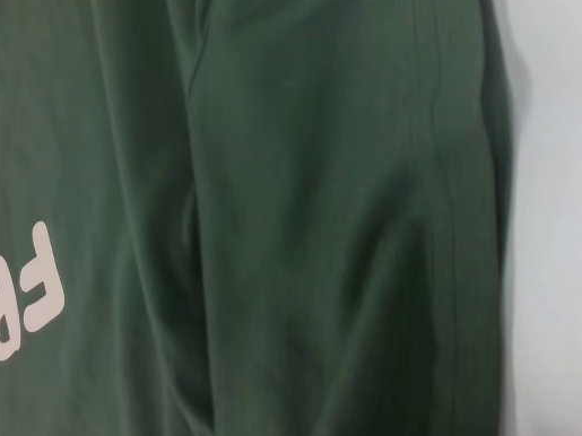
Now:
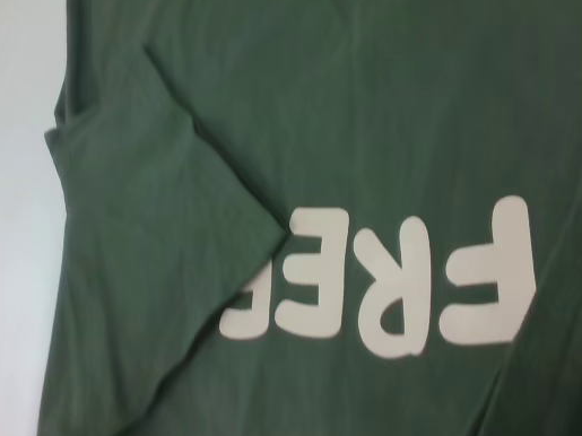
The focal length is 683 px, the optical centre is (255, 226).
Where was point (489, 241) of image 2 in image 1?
[35, 255]
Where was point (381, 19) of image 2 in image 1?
out of view
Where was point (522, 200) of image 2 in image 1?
[42, 222]
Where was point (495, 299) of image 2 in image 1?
[45, 293]
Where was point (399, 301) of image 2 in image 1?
[3, 316]
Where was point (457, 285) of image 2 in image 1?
[26, 291]
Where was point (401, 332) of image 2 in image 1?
[8, 337]
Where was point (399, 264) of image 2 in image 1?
out of view
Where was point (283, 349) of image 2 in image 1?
out of view
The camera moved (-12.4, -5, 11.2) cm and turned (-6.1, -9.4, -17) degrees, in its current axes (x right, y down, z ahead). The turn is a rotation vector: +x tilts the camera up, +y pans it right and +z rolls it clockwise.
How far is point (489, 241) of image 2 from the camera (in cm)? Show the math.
Same point in image 1: (35, 255)
Lens distortion: small
Corrected for the turn = (35, 255) rotated by (6.1, 9.4, 17) degrees = (163, 136)
Shift in x = 163 - 489 = -326 px
Pixels from centre = 163 - 255 = -92 px
Depth = (focal length · move right - pixels from centre · move ahead) / shift = (683 · (-12.4) - (-92) · 11.2) / (-326) = (-8469.2 - (-1030.4)) / (-326) = -7438.8 / (-326) = 22.8 cm
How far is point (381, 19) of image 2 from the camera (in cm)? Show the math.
Same point in image 1: out of view, so can't triangulate
Estimated depth ≈ 27.9 cm
